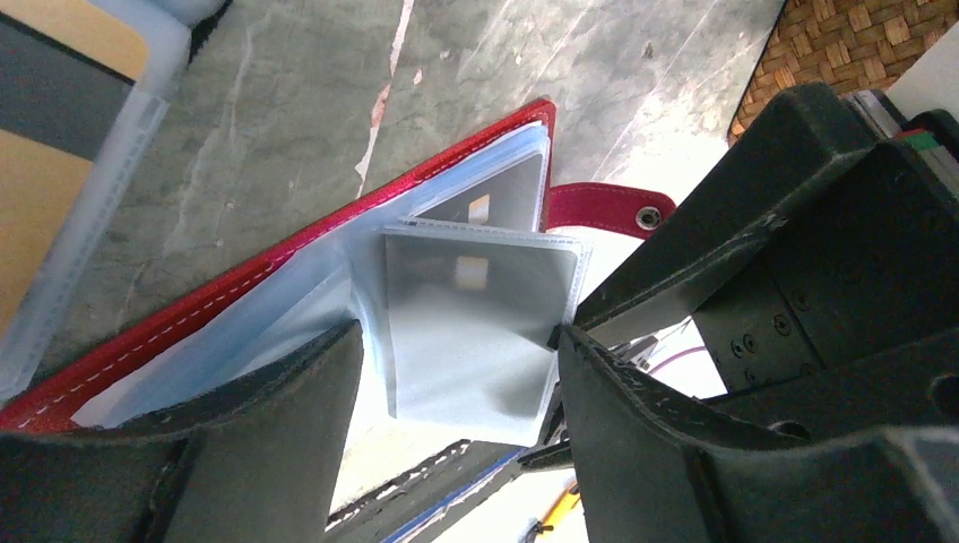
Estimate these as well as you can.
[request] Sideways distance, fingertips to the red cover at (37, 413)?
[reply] Left: 3.1 inches.
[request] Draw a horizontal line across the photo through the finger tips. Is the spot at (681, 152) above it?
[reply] Yes.
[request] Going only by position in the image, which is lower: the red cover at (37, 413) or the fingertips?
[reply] The red cover at (37, 413).
